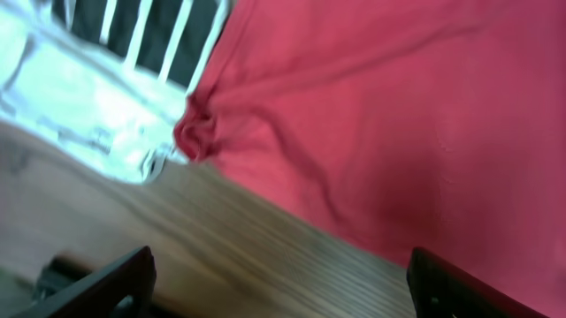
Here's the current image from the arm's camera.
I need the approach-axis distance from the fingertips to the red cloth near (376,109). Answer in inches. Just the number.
7.5

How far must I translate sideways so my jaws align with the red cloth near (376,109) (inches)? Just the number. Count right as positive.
3.4

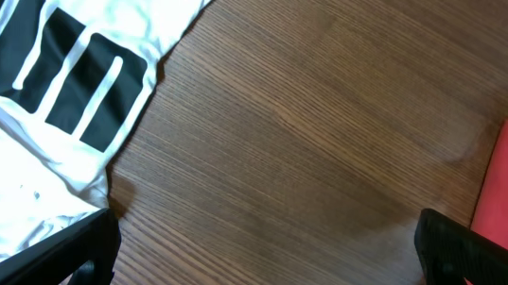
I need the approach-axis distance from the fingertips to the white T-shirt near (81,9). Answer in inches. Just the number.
6.5

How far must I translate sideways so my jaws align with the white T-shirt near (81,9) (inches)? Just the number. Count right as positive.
-5.5

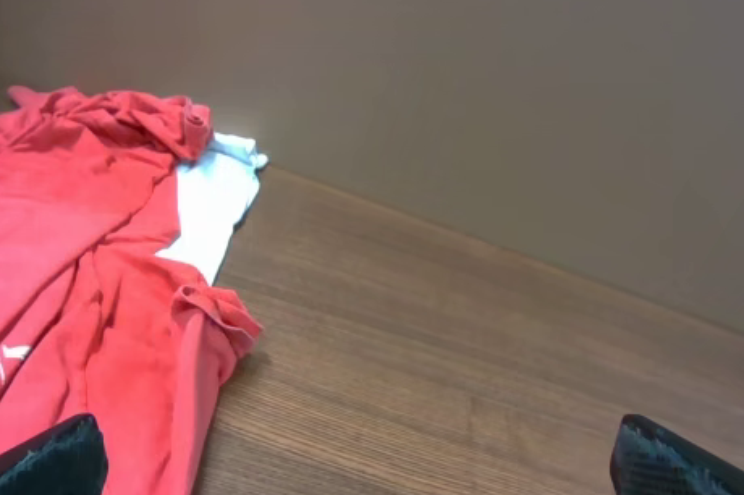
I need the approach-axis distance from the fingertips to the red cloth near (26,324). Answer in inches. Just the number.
6.1

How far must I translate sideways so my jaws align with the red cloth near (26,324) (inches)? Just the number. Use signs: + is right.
-6.8

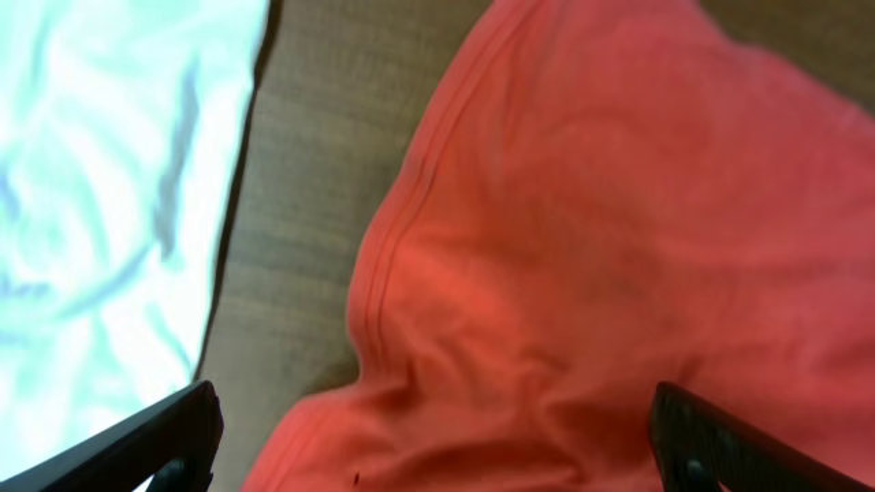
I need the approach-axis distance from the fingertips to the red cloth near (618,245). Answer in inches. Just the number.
4.3

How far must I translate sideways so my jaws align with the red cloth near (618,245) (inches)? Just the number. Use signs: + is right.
3.2

